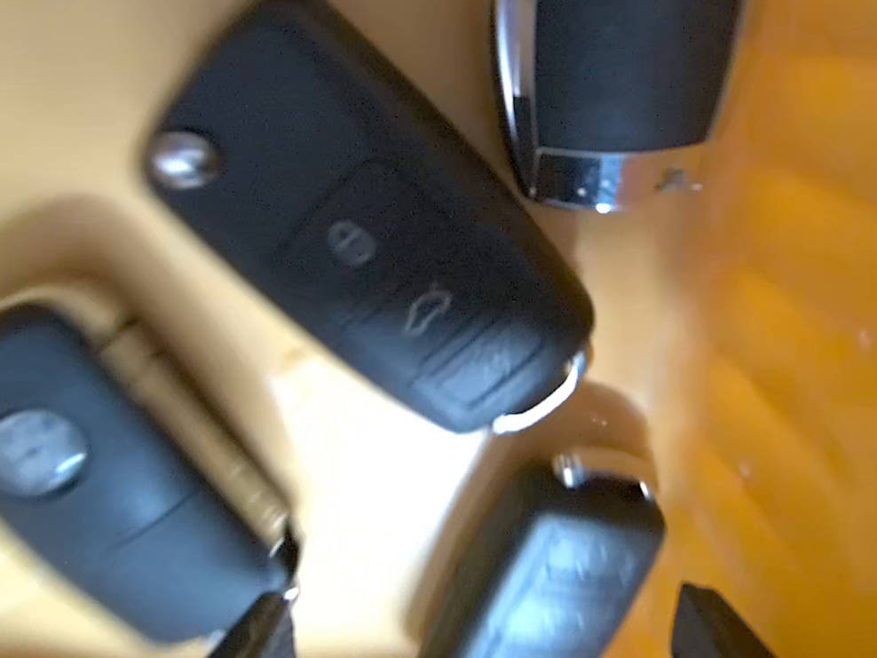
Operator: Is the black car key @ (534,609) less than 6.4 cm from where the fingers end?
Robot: Yes.
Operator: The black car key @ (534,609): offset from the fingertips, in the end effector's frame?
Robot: Right 1.2 cm, down 2.1 cm, forward 1.6 cm.
